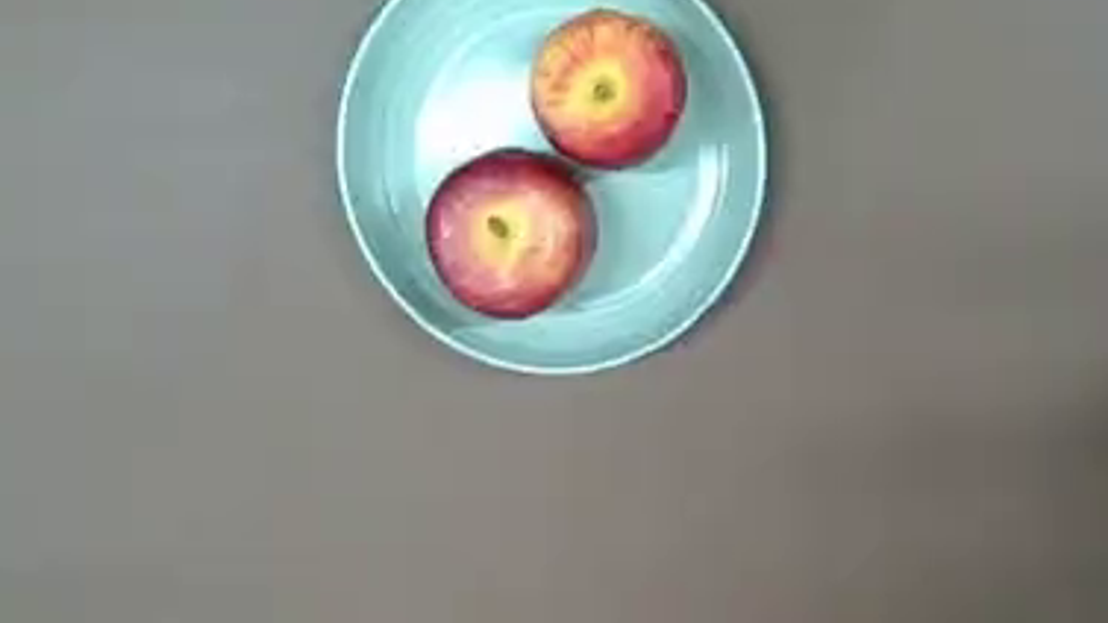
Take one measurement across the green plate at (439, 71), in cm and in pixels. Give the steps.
True size ≈ 19.8 cm
Opposite edges: (339, 152), (765, 152)
Size in pixels = 765 − 339 = 426 px
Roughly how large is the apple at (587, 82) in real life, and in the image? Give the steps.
True size ≈ 6.6 cm
Opposite edges: (533, 64), (681, 114)
Size in pixels = √((681 − 533)² + (114 − 64)²) = 156 px
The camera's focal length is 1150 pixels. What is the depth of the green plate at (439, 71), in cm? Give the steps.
Distance = focal length × true size / size in pixels = 1150 × 19.8 / 426 = 53.5 cm
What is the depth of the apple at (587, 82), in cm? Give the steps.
Distance = focal length × true size / size in pixels = 1150 × 6.6 / 156 = 48.7 cm
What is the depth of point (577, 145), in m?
0.488
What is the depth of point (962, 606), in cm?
61.3
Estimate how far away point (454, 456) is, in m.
0.593
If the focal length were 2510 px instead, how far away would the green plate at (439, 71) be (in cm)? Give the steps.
Distance = focal length × true size / size in pixels = 2510 × 19.8 / 426 = 116.7 cm
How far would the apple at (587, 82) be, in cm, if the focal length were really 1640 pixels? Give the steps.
Distance = focal length × true size / size in pixels = 1640 × 6.6 / 156 = 69.4 cm
